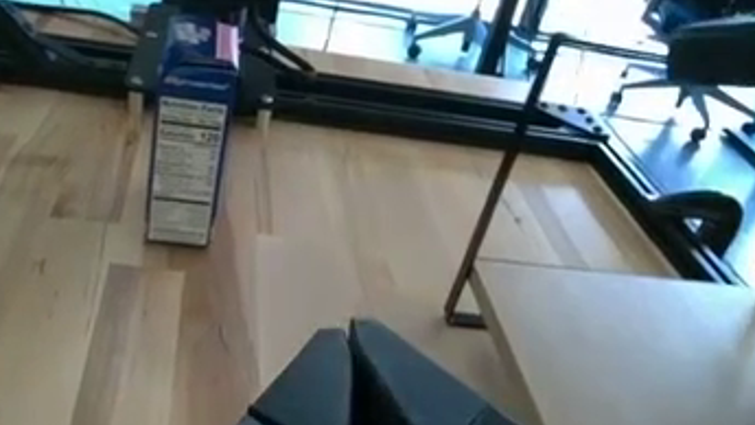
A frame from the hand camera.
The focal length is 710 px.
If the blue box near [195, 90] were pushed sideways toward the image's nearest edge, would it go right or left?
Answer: Left.
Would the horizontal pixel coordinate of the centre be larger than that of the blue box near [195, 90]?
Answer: Yes.
